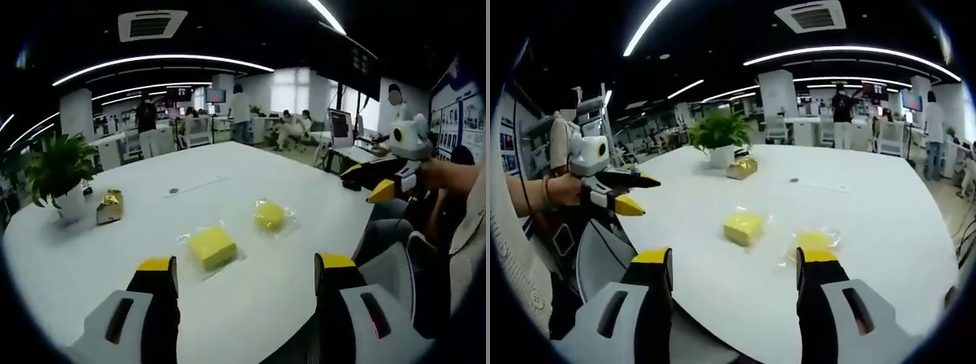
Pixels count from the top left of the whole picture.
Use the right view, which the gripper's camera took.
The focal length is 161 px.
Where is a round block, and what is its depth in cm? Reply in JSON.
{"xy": [815, 241], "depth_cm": 29.2}
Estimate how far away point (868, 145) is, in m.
2.264
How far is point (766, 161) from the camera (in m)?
0.936
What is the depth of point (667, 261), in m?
0.085
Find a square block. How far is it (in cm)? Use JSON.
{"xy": [743, 227], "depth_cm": 38.6}
